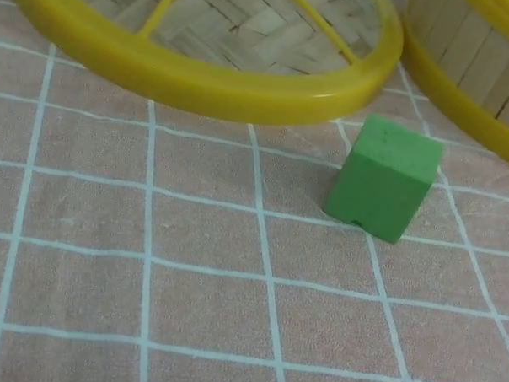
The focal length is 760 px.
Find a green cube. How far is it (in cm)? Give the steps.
Position in the image: (383, 178)
Opposite edges: (361, 227), (410, 130)
Size in the image = sqrt((410 - 361)^2 + (227 - 130)^2) = 109 px
True size ≈ 4.6 cm
Depth = focal length * true size / size in the image = 760 * 4.6 / 109 = 32.1 cm
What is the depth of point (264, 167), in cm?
34.3
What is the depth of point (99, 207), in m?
0.30
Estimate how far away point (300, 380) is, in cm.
26.5
